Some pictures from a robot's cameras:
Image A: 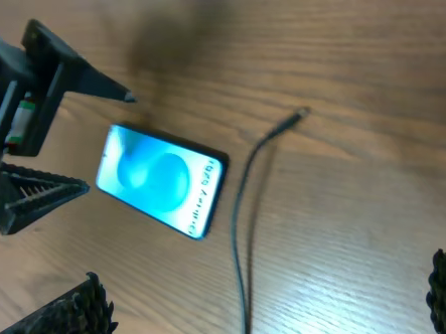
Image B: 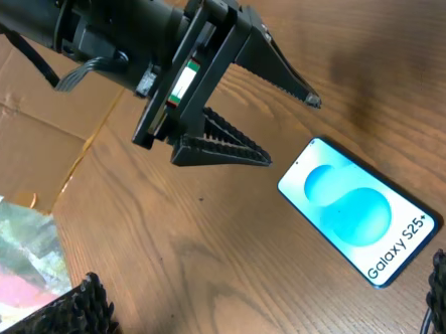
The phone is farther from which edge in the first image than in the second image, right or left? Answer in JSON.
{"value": "right"}
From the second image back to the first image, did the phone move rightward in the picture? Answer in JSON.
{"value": "no"}
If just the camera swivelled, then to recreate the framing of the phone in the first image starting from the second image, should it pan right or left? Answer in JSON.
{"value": "right"}
